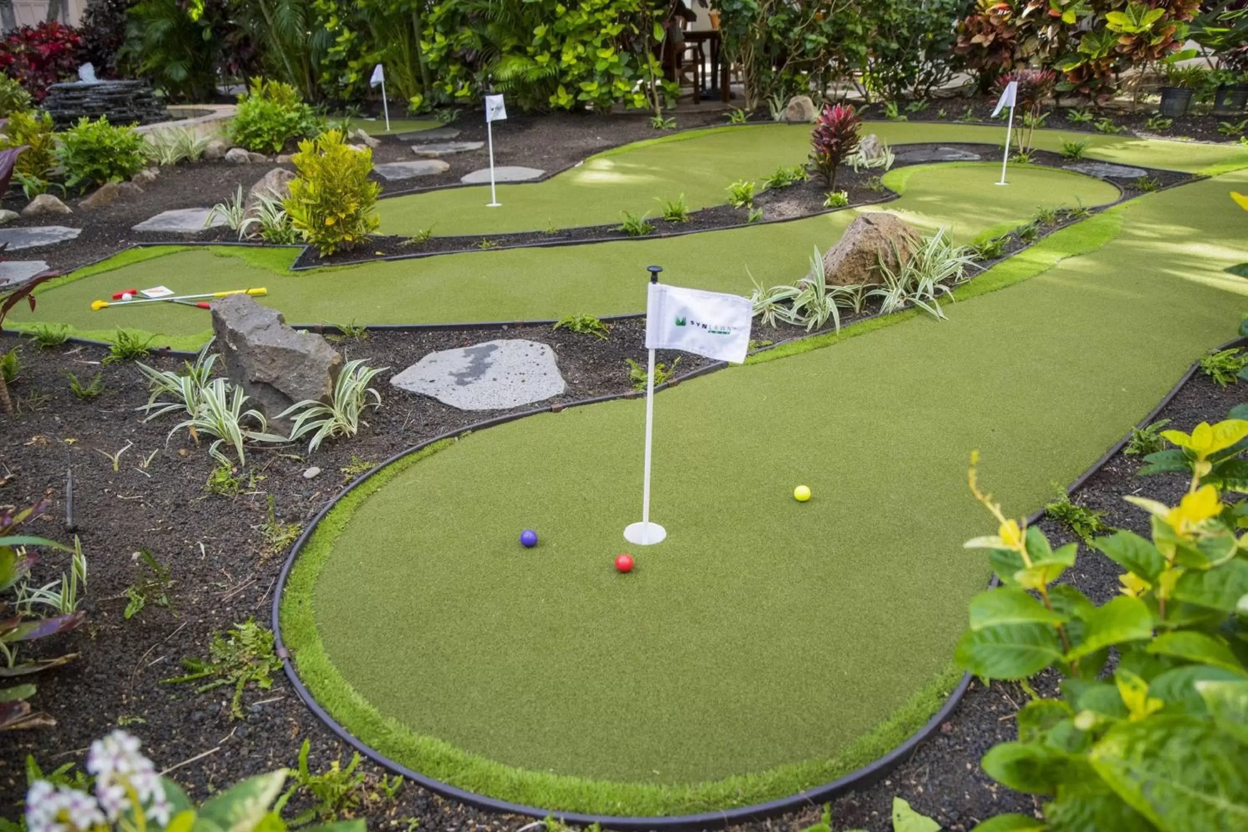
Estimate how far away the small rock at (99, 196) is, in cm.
704.7
